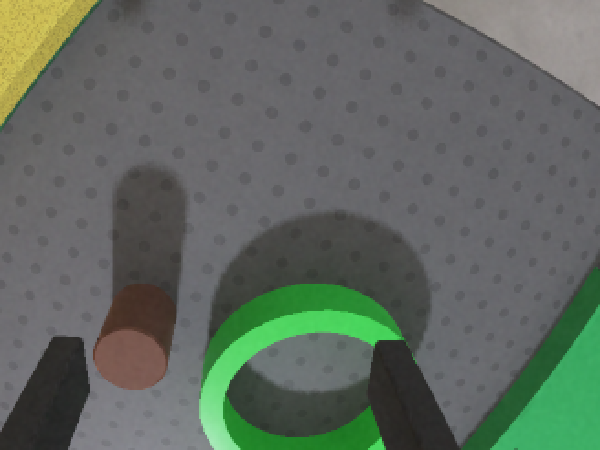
Find the depth of the cylinder at [136, 337].
About 18.6 centimeters.
From the camera's point of view, which is nearer: the point at [81, 19] or the point at [321, 238]?
The point at [81, 19].
Range to the point at [194, 44]?
About 19.1 centimeters.
In this picture, how far from the camera is the point at [500, 328]?
About 25.1 centimeters.
Report the depth value at the point at [456, 61].
About 20.6 centimeters.
